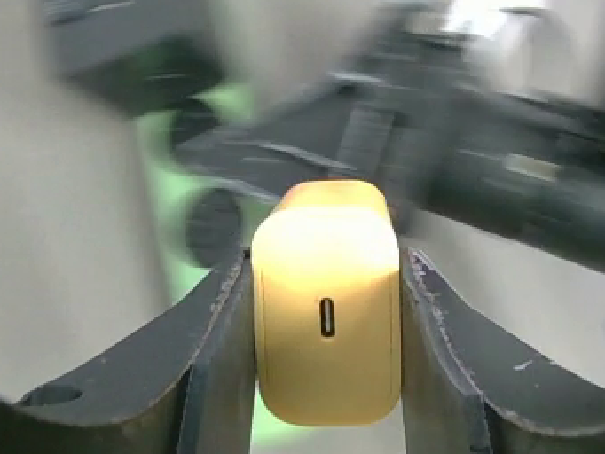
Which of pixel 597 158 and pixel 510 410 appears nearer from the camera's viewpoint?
pixel 510 410

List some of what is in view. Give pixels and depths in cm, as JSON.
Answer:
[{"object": "yellow plug", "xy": [327, 321], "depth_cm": 12.9}]

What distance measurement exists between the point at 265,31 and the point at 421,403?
319mm

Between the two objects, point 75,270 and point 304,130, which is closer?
point 304,130

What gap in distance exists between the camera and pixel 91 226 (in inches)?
12.84

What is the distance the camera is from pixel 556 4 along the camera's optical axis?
482mm

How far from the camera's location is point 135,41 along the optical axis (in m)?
0.28

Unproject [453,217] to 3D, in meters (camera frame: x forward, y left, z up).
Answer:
(0.280, -0.061, 0.004)

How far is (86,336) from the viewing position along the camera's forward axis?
0.31m

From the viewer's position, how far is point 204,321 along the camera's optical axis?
10.4 centimetres

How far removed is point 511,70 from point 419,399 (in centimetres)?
38.2

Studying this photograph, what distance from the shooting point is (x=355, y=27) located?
41.3 cm

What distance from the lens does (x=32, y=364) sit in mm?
301

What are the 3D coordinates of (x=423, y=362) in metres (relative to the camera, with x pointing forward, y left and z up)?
(0.102, -0.018, -0.020)

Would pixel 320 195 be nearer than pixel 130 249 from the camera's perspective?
Yes

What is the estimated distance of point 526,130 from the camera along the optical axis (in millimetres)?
265

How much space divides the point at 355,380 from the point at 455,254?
27.3 centimetres

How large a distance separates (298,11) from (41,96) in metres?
0.15
